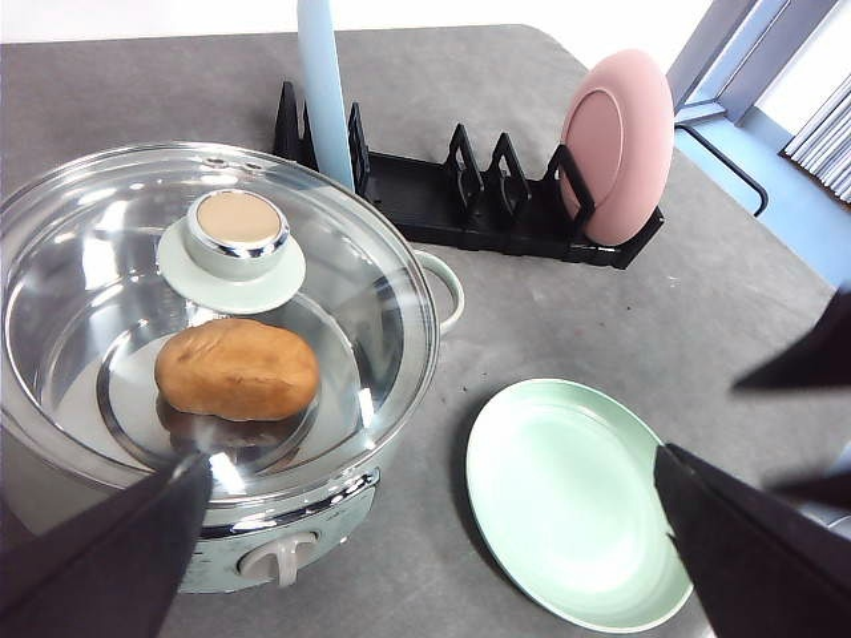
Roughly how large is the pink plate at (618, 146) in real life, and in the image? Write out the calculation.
True size ≈ 19.2 cm
Edges: (617, 52), (617, 243)
Apparent size = 243 - 52 = 191 px
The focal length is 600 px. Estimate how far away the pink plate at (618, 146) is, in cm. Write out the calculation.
Distance = focal length · true size / apparent size = 600 · 19.2 / 191 = 60.3 cm
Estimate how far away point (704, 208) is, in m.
0.883
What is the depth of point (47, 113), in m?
0.559
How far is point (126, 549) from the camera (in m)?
0.085
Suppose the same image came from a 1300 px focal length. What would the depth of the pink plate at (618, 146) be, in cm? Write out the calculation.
Distance = focal length · true size / apparent size = 1300 · 19.2 / 191 = 130.7 cm
